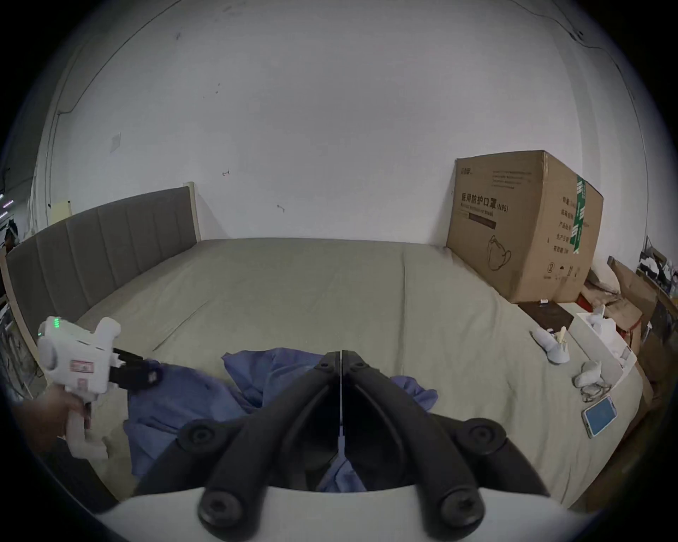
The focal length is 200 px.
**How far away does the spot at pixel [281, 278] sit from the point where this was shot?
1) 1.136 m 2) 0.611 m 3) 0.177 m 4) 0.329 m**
2) 0.611 m

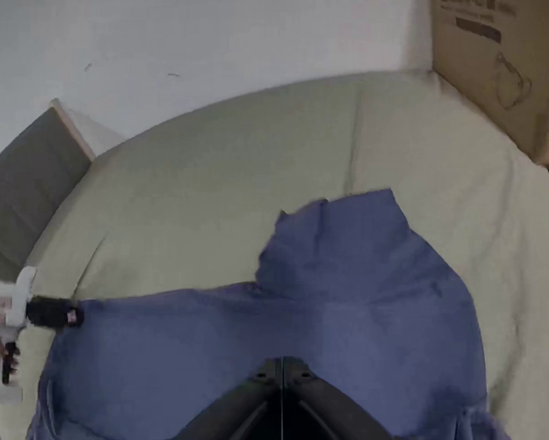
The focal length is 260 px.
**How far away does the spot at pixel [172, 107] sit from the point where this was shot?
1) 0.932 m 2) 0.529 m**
1) 0.932 m

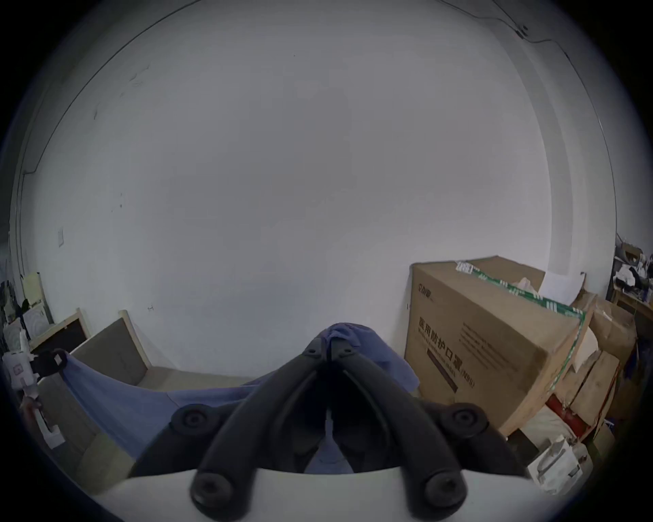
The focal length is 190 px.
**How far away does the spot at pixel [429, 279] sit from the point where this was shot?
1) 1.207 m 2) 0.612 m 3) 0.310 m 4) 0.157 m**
2) 0.612 m

